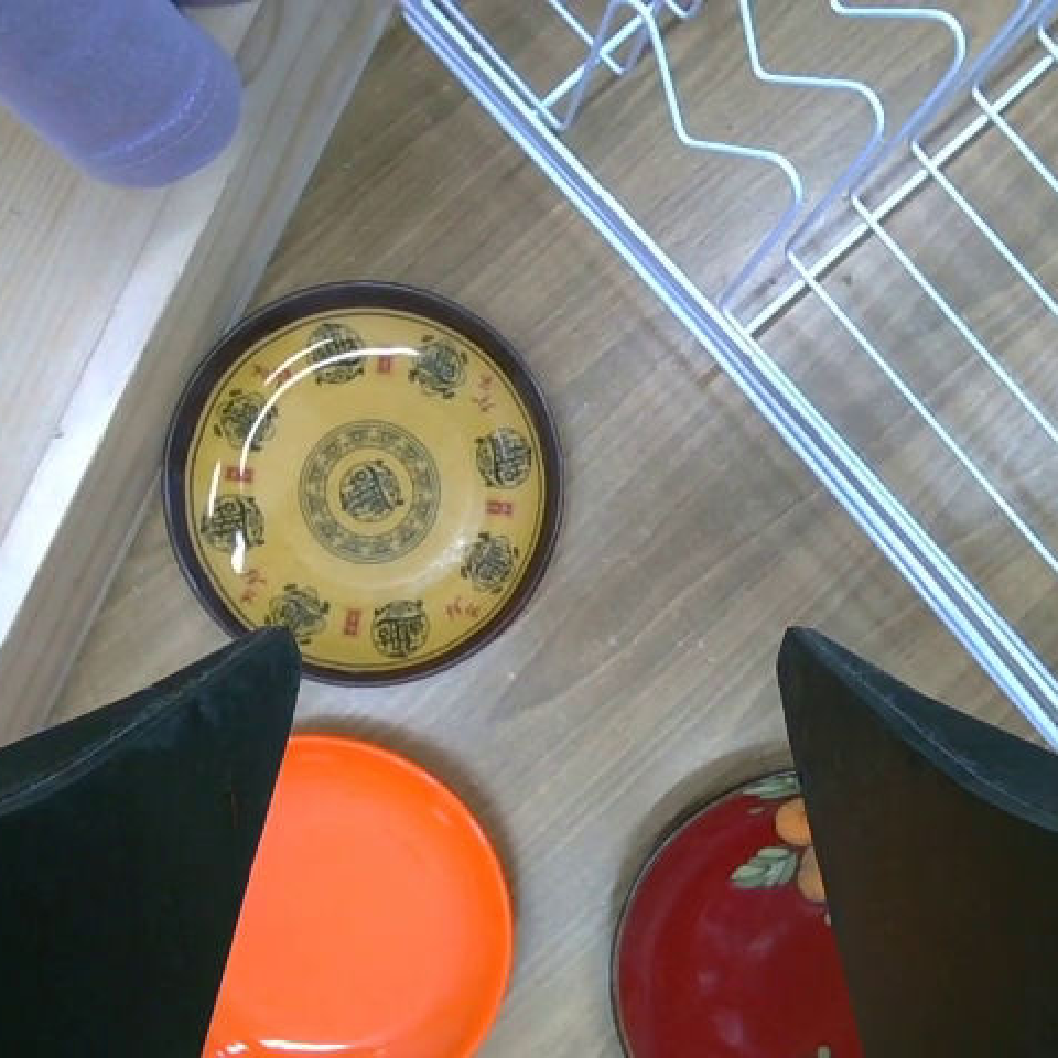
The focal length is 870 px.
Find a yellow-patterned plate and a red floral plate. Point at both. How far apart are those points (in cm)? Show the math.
Yellow-patterned plate: pixel (362, 457), depth ≈ 33.4 cm
Red floral plate: pixel (726, 970), depth ≈ 33.2 cm
Gap across the image ≈ 24.4 cm
Depth gap = 33.4 − 33.2 = 0.2 cm
Straight-line distance = √(gap across the image² + depth gap²) = √(24.4² + 0.2²) = 24.4 cm
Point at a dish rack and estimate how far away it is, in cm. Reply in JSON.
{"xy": [942, 254], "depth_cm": 33.2}
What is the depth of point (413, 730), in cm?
34.1
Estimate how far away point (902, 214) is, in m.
0.332
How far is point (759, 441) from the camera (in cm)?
33.5
